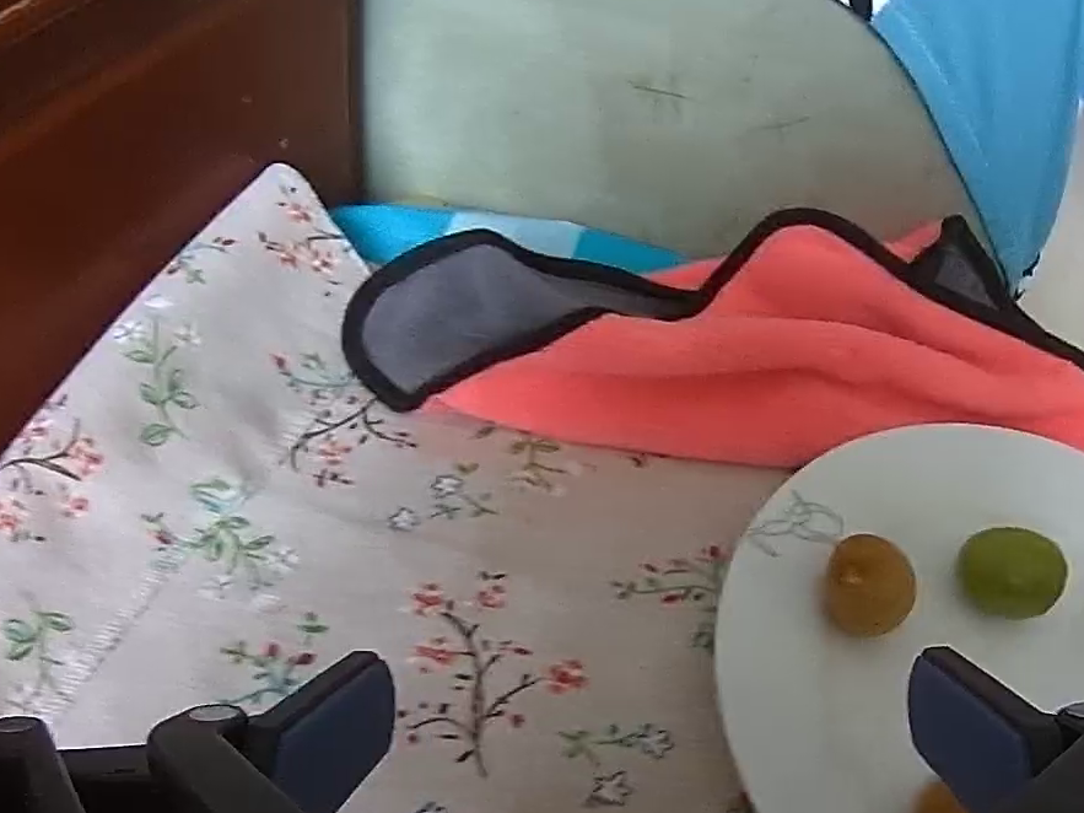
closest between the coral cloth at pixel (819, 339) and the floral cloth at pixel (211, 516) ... the floral cloth
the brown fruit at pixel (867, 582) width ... 2.7 centimetres
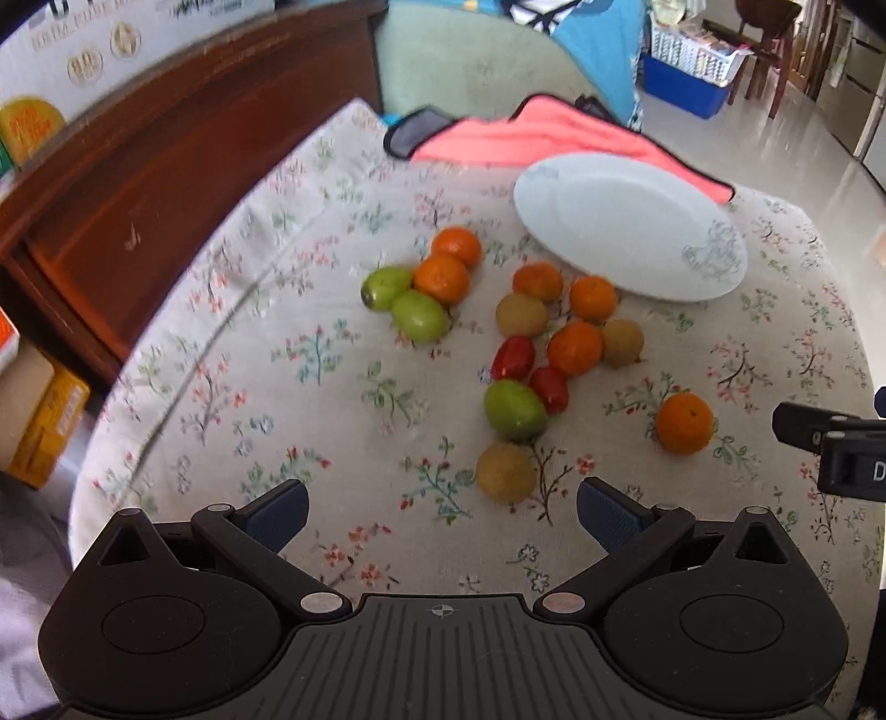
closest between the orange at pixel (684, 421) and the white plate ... the orange
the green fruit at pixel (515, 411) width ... 2.6 centimetres
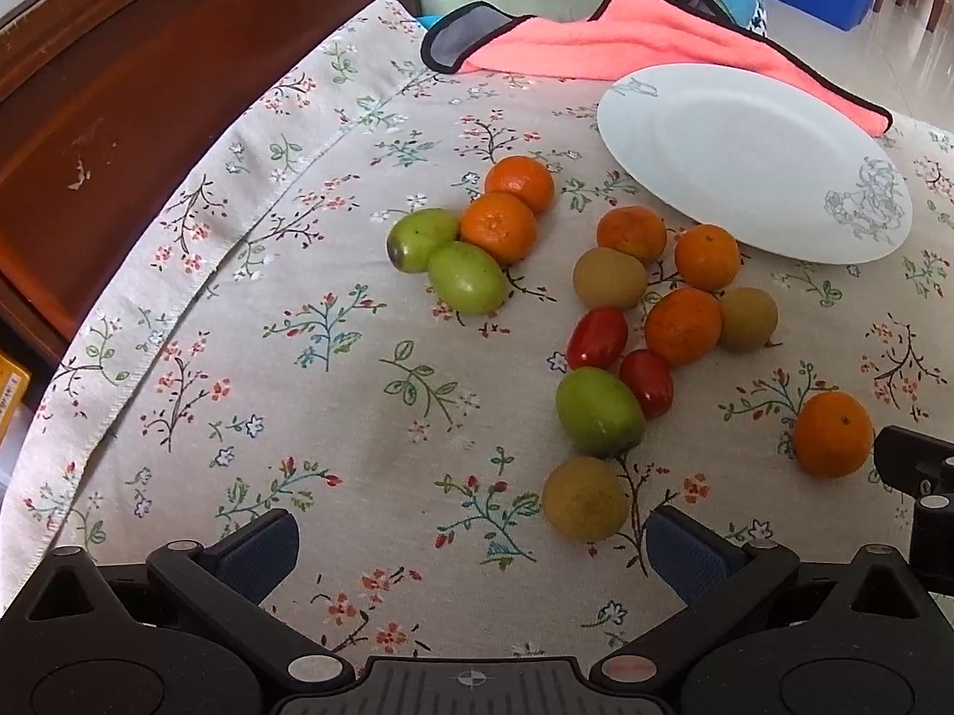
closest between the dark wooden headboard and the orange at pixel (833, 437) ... the orange
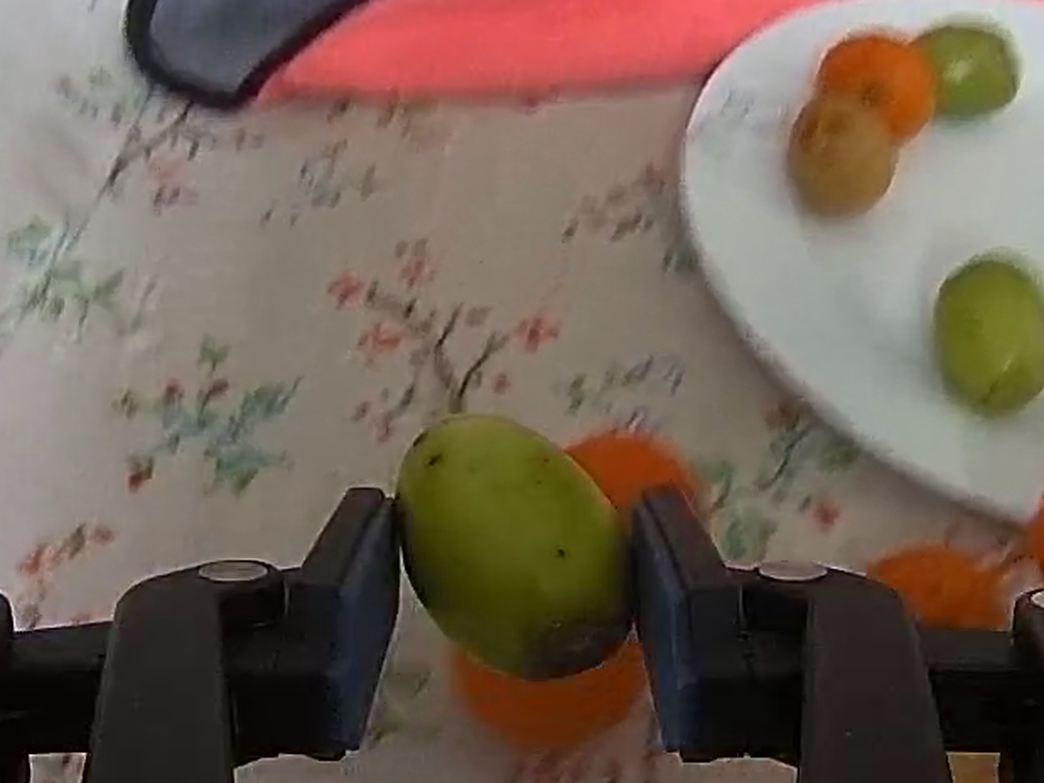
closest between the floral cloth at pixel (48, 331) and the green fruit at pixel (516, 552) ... the green fruit
